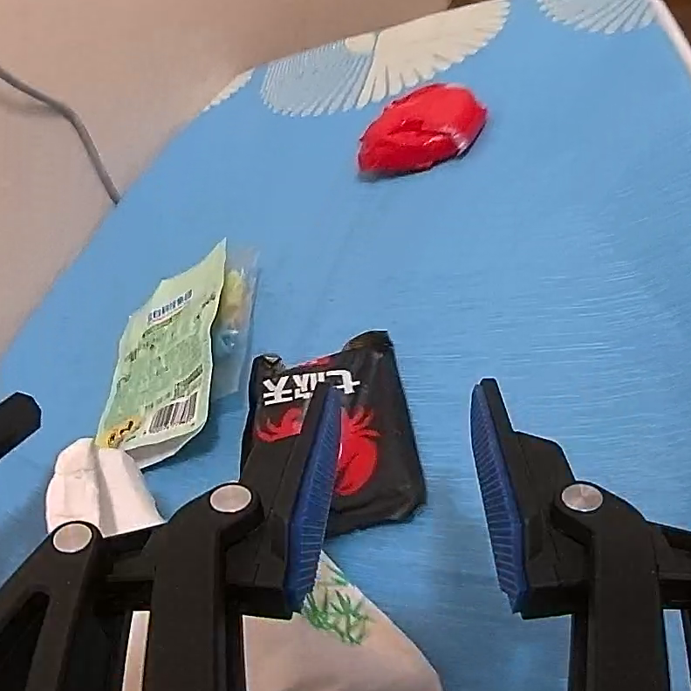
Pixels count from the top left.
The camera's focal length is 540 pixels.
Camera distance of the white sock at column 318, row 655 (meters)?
0.110 m
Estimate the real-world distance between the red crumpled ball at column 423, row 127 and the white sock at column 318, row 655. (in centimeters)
26.5 cm
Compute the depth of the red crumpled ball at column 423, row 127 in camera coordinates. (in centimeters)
30.2 cm
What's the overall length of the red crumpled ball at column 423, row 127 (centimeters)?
8.4 cm
